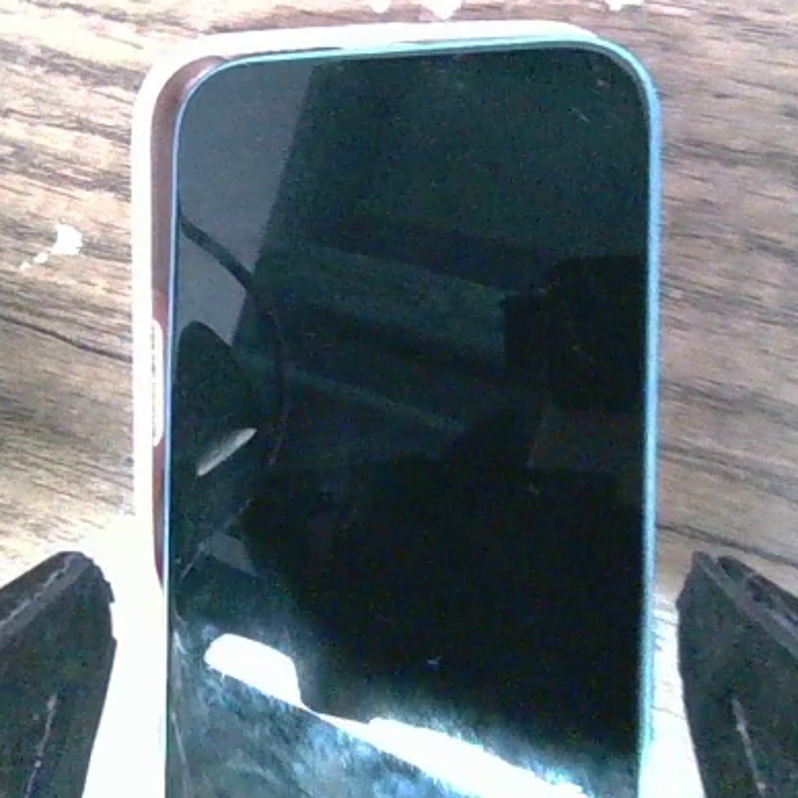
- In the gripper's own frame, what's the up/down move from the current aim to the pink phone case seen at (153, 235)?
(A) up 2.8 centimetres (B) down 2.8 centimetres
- A
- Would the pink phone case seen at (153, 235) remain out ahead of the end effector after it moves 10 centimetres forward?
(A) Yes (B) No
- B
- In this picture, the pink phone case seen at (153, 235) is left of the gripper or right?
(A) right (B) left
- B
